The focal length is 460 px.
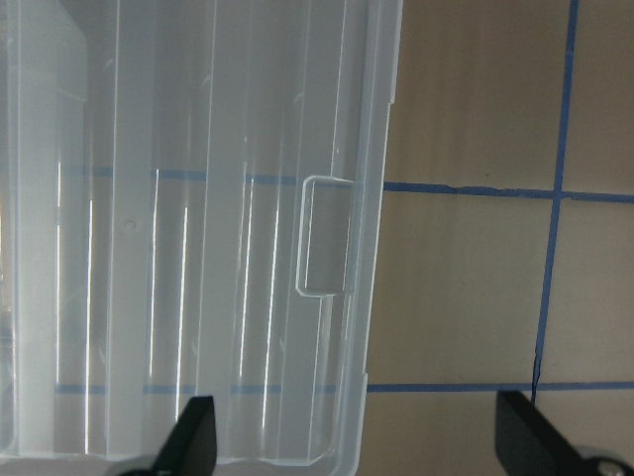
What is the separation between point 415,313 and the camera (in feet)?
1.778

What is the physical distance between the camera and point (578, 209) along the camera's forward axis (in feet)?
1.791

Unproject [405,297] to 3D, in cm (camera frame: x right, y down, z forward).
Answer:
(10.2, 6.7, 53.7)

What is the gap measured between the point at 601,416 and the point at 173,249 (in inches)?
22.68

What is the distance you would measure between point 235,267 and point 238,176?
0.100 metres

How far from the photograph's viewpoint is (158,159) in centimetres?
48.1

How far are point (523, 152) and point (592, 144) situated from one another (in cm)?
8.6

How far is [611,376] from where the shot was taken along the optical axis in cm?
58.5

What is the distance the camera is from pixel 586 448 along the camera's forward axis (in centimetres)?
59.8

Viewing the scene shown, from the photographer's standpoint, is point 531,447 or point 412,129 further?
point 412,129

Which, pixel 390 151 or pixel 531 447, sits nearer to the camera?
pixel 531 447

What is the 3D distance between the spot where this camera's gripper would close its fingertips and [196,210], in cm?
37.3

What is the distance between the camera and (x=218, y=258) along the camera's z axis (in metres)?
0.504

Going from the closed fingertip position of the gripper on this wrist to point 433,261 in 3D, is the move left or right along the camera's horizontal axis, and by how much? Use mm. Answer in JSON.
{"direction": "right", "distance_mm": 122}

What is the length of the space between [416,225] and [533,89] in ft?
0.661

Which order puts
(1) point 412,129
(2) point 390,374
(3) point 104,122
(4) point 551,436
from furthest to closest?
(2) point 390,374
(1) point 412,129
(3) point 104,122
(4) point 551,436

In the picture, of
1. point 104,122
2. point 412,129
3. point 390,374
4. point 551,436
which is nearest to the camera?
point 551,436

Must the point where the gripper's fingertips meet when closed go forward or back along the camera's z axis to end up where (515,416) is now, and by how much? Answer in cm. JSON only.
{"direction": "back", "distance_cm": 2.9}

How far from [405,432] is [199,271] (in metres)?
0.317

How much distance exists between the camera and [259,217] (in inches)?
19.83

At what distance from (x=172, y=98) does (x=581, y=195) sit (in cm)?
47.6

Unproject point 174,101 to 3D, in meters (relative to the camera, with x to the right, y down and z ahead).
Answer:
(-0.148, -0.142, 0.475)

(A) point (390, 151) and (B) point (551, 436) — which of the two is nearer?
(B) point (551, 436)

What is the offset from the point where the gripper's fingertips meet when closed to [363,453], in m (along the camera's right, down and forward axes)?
(0.042, 0.203, 0.400)

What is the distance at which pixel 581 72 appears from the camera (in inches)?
20.54

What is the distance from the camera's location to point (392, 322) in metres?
0.540

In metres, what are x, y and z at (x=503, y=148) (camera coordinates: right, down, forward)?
(0.212, -0.104, 0.525)
